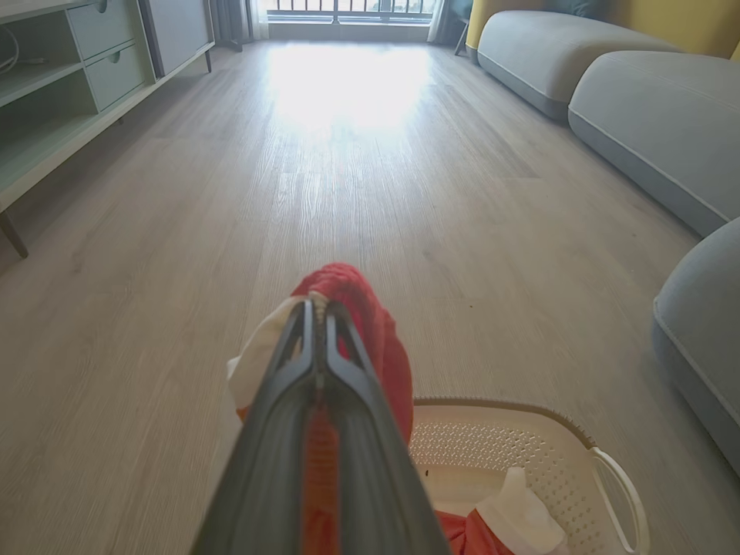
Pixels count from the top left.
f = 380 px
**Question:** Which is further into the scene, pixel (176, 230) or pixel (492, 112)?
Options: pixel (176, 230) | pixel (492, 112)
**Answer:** pixel (492, 112)

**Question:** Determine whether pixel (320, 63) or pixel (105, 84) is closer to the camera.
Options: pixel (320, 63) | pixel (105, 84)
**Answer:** pixel (105, 84)

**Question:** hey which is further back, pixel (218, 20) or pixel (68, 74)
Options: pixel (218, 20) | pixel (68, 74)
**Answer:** pixel (218, 20)

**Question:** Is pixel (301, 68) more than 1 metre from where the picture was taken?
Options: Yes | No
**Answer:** Yes

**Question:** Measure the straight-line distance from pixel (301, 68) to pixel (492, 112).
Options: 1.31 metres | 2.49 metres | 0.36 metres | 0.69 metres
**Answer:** 1.31 metres

